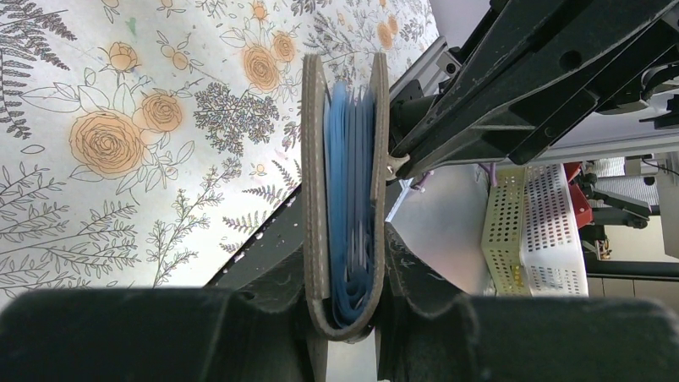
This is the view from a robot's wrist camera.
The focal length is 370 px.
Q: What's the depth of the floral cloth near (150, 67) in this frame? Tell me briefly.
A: The camera depth at the floral cloth is 24.3cm.
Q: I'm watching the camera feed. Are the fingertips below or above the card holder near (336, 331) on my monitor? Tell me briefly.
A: In the picture, the fingertips are above the card holder near (336, 331).
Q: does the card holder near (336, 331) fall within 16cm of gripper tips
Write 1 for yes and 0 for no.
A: 1
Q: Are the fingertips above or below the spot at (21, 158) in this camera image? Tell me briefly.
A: In the camera image, the fingertips are below the spot at (21, 158).
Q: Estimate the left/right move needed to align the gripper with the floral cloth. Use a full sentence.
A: In the left-right direction, the floral cloth is displaced from the claw by 13.9cm to the left.
